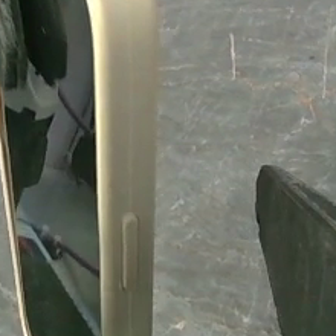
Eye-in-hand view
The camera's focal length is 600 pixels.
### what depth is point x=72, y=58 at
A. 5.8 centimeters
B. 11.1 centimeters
B

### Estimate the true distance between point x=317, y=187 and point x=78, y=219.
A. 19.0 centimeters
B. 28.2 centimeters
B

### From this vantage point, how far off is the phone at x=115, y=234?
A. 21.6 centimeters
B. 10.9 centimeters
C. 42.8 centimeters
B

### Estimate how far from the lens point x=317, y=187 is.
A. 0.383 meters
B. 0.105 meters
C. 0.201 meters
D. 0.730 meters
A

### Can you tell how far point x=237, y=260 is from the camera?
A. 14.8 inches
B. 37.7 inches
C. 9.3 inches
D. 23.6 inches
A

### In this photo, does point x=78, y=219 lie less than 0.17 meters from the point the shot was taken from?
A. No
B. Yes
B

